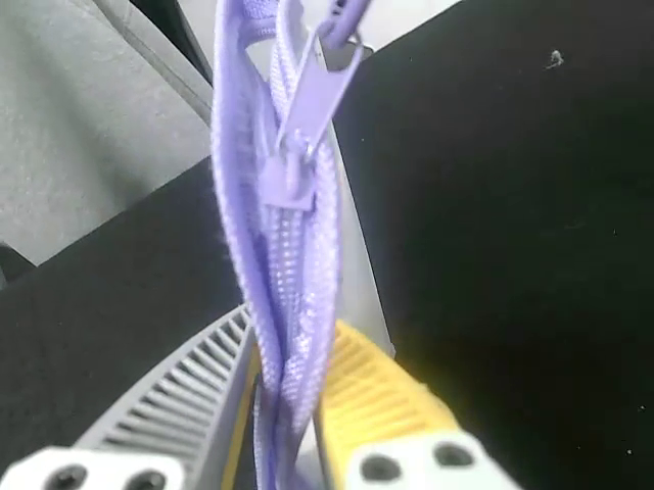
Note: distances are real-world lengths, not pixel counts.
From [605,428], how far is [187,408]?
0.717 feet

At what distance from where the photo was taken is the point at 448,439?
0.080m

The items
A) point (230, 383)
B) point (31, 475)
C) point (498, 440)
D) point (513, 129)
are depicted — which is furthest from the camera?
point (513, 129)

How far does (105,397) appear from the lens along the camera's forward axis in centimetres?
33.1

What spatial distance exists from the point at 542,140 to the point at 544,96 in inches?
2.14

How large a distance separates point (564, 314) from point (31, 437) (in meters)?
0.363

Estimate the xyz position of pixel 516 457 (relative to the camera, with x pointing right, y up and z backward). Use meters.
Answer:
(0.098, -0.106, -0.227)

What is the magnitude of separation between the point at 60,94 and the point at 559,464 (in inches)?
25.11

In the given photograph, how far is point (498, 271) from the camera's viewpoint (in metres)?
0.297

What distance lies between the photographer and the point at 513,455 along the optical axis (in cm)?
22.8

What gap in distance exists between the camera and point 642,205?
0.294 meters

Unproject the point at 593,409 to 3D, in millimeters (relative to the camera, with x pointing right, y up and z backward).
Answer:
(136, -84, -229)

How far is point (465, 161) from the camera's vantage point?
1.220 feet

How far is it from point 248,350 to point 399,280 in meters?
0.218

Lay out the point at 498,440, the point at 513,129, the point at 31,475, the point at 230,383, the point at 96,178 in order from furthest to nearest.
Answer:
the point at 96,178 → the point at 513,129 → the point at 498,440 → the point at 230,383 → the point at 31,475

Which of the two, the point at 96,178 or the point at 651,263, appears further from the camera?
the point at 96,178

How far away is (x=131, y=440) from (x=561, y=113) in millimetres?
391

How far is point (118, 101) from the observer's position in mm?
636

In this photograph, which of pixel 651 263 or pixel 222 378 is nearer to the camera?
pixel 222 378

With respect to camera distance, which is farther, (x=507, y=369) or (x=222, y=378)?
(x=507, y=369)

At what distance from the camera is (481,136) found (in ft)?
1.261

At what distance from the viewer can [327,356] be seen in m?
0.103

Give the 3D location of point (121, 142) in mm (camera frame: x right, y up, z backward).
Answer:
(-277, 138, -664)
